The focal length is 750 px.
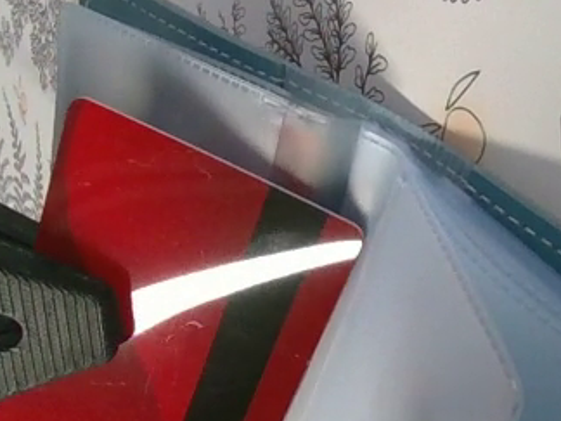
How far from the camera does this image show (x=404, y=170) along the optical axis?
0.12 m

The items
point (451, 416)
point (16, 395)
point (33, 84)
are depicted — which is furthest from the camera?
point (33, 84)

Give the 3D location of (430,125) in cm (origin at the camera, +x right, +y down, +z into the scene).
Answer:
(2.4, -1.3, 11.7)

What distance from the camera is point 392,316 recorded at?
0.11m

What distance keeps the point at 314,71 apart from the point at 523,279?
0.07 meters

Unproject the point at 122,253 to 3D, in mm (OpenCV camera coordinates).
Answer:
(-27, 8, 140)

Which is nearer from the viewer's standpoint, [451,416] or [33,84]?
[451,416]

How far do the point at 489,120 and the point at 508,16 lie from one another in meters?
0.01

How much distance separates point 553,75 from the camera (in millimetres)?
96

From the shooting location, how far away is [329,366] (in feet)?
0.42

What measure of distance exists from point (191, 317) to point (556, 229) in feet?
0.23

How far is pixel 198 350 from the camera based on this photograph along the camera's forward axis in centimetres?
14.2

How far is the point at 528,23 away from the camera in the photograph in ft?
0.33

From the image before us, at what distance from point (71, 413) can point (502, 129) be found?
0.330 feet

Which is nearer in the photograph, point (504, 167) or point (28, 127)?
point (504, 167)

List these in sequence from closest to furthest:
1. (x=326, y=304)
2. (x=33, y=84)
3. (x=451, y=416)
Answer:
(x=451, y=416) → (x=326, y=304) → (x=33, y=84)

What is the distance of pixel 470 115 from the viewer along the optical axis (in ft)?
0.36

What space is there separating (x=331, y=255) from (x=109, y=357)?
47 mm

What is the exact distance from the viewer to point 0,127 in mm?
338

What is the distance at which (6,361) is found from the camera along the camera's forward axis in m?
0.14

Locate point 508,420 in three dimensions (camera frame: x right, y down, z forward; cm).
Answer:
(2.9, 2.6, 8.9)

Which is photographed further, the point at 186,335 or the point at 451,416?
the point at 186,335

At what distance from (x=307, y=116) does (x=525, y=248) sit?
0.05 m
